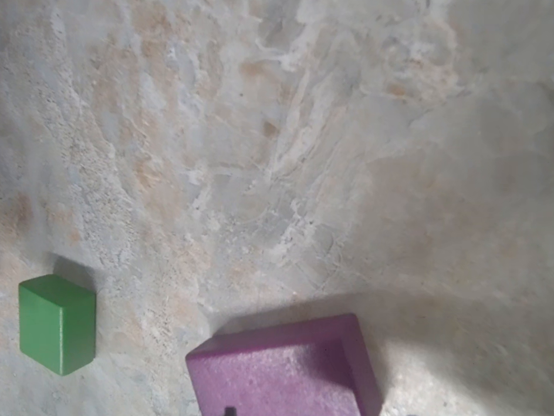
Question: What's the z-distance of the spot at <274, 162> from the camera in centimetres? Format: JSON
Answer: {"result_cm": 12.9}

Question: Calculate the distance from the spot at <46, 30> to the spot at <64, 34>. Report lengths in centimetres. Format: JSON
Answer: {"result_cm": 1.1}

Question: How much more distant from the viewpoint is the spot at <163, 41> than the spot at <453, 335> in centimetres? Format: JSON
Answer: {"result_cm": 3.8}

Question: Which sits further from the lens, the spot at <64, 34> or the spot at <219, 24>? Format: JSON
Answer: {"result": "spot at <64, 34>"}

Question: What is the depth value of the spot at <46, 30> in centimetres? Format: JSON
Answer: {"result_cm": 17.2}

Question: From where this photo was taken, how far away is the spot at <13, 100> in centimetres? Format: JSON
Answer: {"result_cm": 19.0}

